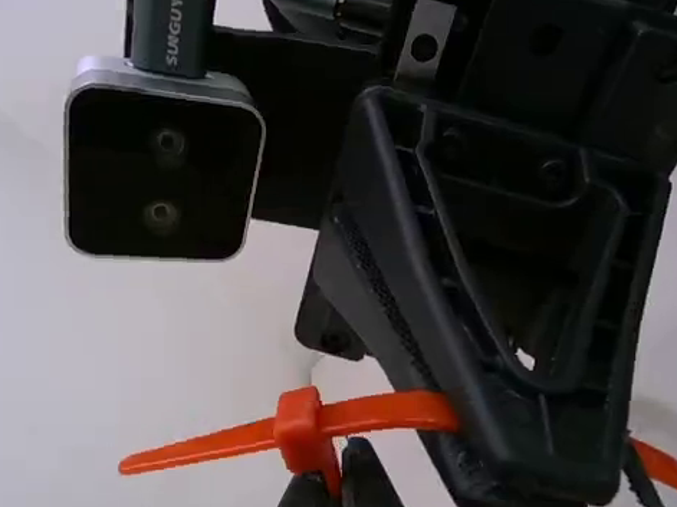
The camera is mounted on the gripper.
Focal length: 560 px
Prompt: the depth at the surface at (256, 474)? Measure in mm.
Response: Around 711 mm.

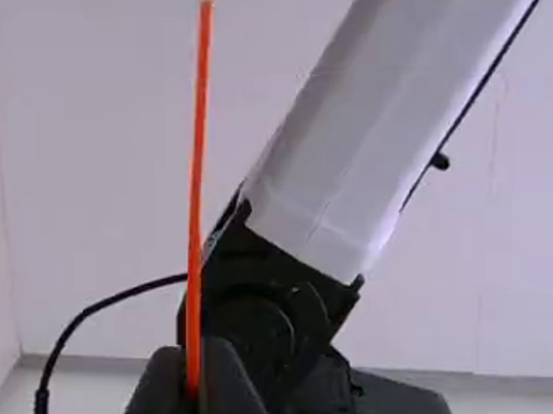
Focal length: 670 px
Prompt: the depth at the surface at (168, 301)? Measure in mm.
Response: Around 885 mm.

